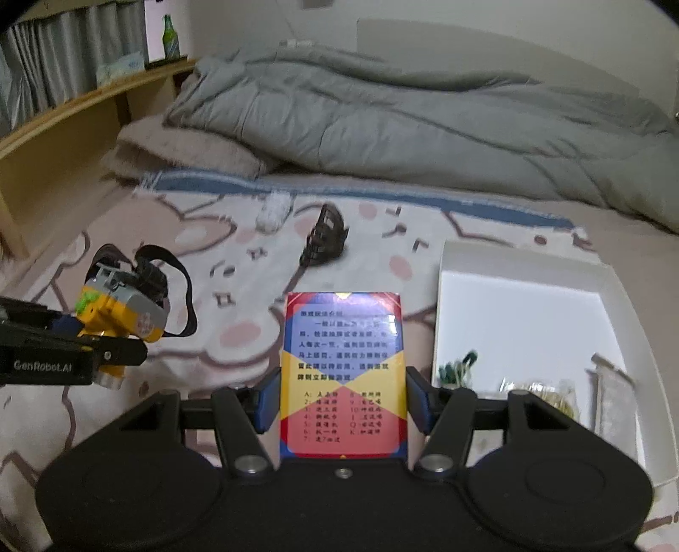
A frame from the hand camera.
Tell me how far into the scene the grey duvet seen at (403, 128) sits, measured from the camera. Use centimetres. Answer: Approx. 63.5 centimetres
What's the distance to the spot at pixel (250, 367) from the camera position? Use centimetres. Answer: Approx. 31.9 centimetres
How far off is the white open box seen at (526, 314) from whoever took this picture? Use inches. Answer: Approx. 14.0 inches
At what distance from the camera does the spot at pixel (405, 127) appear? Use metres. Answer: Approx. 0.634 metres
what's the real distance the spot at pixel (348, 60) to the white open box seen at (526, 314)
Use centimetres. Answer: Approx. 84.9 centimetres
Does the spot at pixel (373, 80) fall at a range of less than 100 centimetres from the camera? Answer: Yep
